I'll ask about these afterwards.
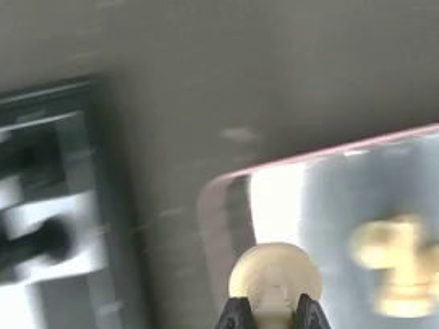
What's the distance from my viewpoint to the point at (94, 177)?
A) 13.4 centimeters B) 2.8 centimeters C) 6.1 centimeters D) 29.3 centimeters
D

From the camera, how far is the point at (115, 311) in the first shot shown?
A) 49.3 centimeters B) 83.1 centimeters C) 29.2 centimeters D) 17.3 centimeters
C

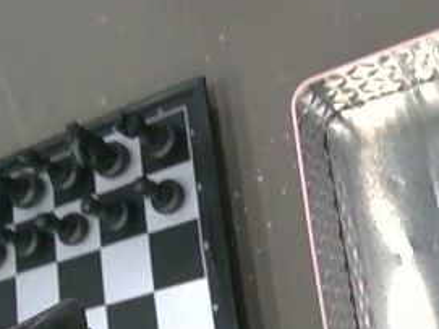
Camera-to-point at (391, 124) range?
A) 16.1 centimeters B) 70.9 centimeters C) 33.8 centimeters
C

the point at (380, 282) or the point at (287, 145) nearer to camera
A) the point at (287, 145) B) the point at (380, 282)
B

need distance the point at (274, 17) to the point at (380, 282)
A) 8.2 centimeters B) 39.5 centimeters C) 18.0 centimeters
C

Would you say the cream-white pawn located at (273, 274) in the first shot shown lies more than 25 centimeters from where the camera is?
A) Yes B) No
B

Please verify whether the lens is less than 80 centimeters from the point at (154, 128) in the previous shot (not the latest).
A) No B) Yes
B

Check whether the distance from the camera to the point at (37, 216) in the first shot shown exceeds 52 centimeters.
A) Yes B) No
B

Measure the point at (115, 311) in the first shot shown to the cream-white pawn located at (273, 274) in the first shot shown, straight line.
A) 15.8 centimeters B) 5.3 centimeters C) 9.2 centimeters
A

